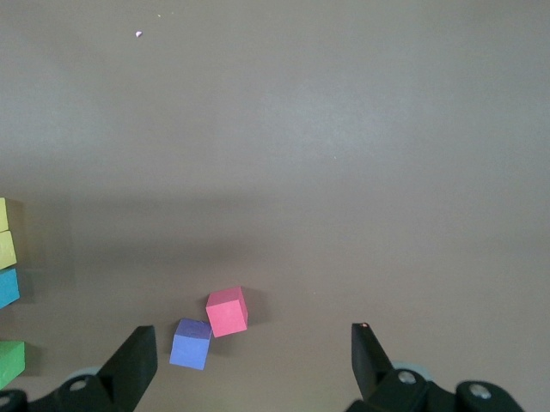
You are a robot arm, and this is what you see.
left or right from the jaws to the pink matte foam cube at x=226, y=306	left
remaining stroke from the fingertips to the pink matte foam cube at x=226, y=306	395mm
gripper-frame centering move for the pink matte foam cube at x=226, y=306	left by 73mm, down by 159mm
